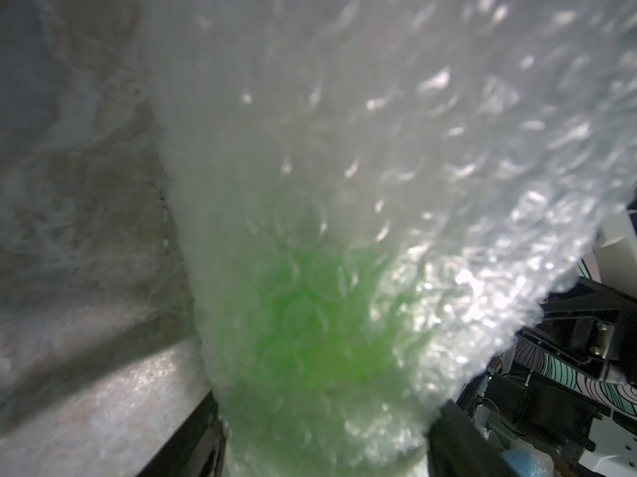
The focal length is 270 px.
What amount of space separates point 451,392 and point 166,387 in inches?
3.92

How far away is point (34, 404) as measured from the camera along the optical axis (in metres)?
0.078

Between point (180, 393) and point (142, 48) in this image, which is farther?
point (180, 393)

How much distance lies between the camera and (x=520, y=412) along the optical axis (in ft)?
1.410

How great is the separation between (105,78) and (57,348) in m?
0.072

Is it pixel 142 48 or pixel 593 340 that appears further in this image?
pixel 593 340

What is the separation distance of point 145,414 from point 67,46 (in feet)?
0.359

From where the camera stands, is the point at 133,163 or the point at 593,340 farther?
the point at 593,340

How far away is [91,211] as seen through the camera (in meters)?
0.075

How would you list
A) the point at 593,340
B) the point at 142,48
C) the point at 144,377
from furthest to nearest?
the point at 593,340 > the point at 144,377 > the point at 142,48

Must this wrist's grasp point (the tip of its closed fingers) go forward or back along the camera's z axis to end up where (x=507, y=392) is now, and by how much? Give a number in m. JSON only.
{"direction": "forward", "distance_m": 0.357}

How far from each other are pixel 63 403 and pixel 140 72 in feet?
0.310

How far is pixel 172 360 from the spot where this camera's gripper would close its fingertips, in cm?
5.7

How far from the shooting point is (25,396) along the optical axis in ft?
0.251

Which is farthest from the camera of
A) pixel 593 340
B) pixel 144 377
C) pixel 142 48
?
pixel 593 340

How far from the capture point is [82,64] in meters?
0.067

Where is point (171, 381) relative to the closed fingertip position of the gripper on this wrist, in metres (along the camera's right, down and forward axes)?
(-0.058, 0.000, 0.008)

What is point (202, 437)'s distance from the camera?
7.4 cm

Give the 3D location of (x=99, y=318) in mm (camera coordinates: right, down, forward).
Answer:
(-67, 23, 83)

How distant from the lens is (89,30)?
2.63 inches

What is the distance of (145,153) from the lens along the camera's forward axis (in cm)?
8.0

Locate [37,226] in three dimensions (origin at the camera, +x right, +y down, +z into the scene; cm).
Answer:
(-7.2, -0.3, 6.9)

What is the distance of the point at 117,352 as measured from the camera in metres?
0.088

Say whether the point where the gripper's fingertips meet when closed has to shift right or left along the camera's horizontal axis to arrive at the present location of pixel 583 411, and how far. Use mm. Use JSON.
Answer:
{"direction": "right", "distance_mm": 395}

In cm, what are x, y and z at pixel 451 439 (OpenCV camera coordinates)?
(3.5, 5.0, 7.0)

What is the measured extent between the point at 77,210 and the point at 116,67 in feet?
0.123
